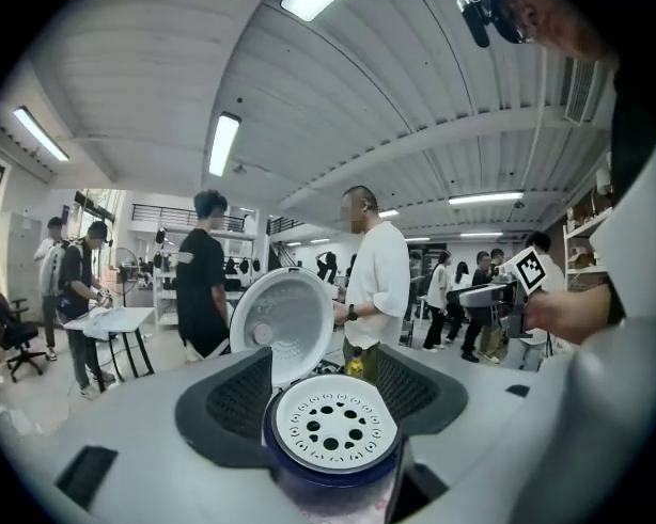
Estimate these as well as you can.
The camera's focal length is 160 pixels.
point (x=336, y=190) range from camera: 123.6 in
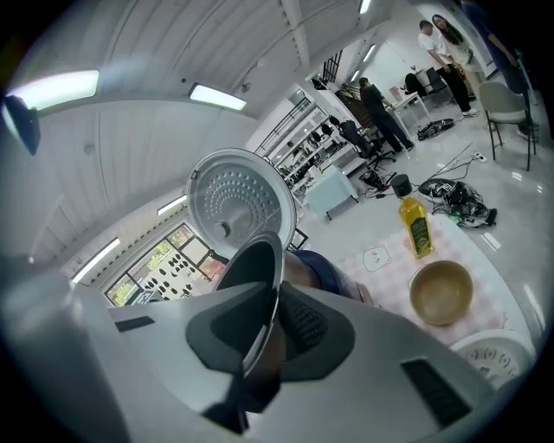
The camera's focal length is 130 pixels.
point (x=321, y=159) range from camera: 124.9 in
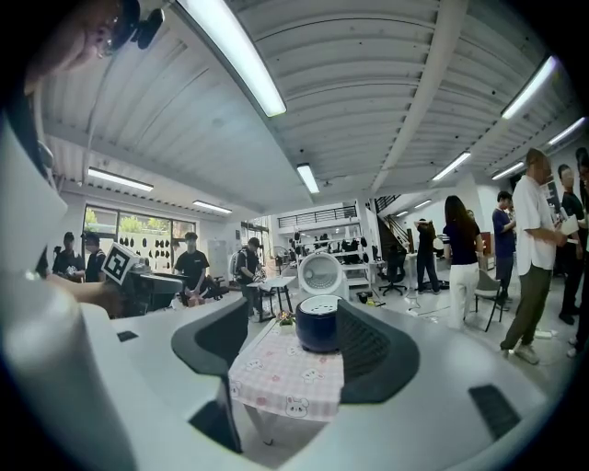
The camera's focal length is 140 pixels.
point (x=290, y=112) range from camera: 55.1 in
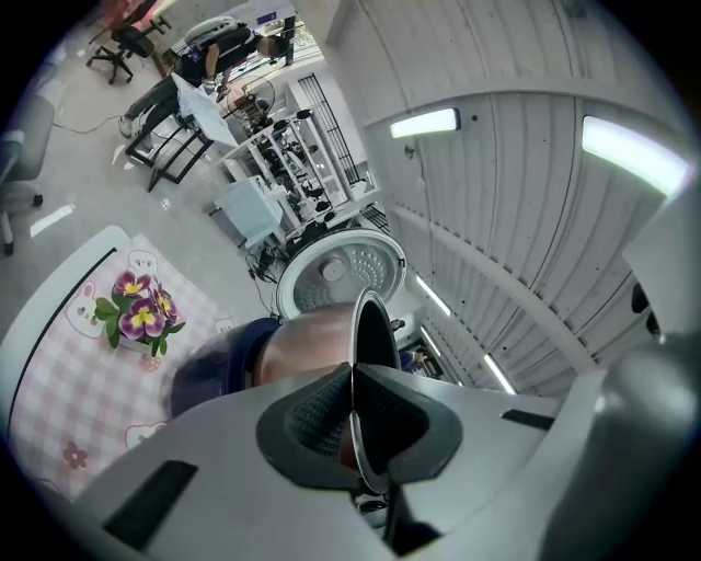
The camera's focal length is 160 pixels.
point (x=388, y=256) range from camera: 12.3 in
